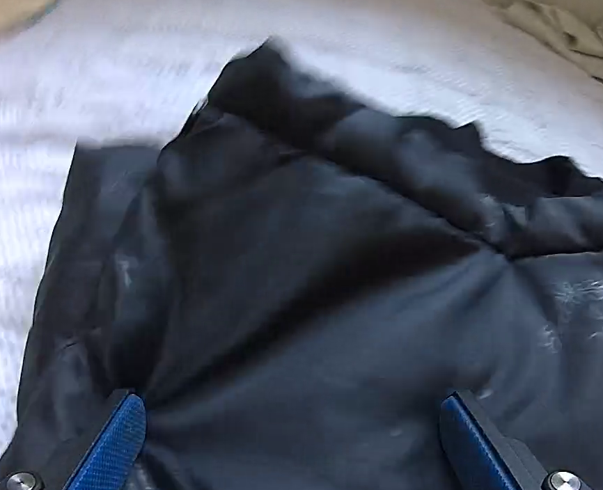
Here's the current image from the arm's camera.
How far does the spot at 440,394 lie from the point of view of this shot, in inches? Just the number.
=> 4.4
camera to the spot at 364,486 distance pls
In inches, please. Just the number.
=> 3.8
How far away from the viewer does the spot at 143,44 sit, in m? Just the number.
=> 0.339
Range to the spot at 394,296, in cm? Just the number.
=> 12.5
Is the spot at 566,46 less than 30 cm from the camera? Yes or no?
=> no
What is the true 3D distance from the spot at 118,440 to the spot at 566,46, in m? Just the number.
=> 0.799
